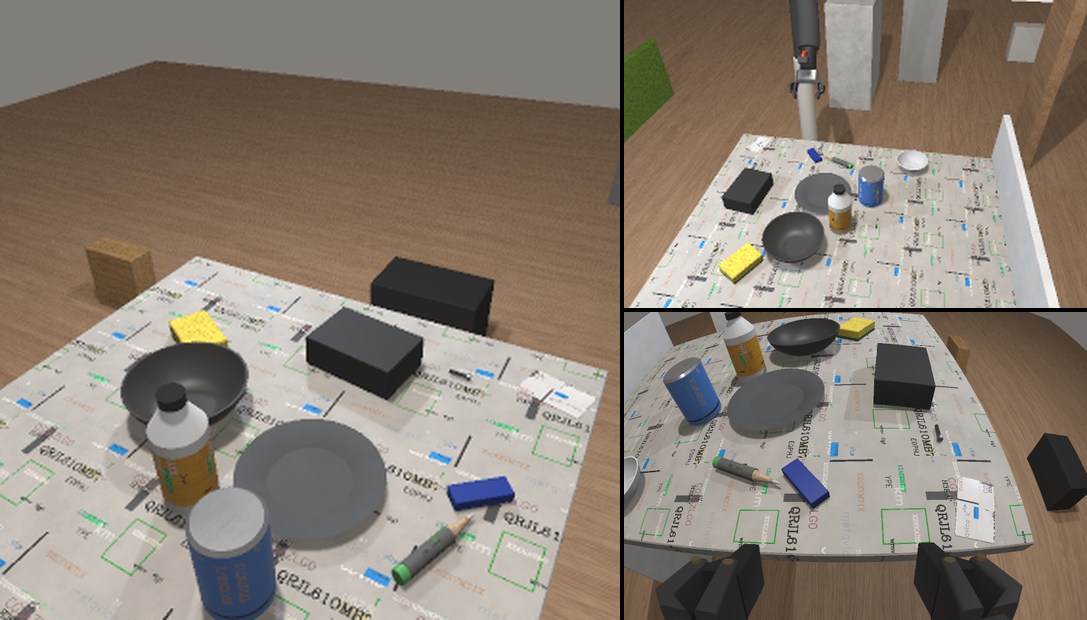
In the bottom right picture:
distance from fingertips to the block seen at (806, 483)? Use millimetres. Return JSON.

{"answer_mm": 194}

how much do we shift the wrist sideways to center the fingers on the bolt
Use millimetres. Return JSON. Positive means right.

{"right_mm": 146}

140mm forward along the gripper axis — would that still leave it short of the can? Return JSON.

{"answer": true}

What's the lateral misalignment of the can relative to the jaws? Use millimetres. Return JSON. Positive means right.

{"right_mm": -238}

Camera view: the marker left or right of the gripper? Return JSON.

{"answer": "left"}

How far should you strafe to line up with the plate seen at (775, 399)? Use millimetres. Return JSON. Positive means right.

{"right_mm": -109}

